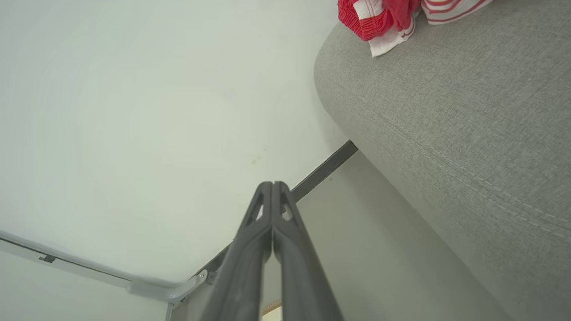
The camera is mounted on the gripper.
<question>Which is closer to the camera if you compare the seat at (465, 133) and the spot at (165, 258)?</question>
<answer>the seat at (465, 133)</answer>
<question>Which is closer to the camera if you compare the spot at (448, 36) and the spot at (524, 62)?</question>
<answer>the spot at (524, 62)</answer>
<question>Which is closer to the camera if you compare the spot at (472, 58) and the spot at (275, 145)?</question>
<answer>the spot at (472, 58)</answer>
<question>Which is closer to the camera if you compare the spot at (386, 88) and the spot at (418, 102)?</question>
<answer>the spot at (418, 102)</answer>
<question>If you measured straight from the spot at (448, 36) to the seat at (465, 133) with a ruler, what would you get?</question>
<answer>104mm</answer>
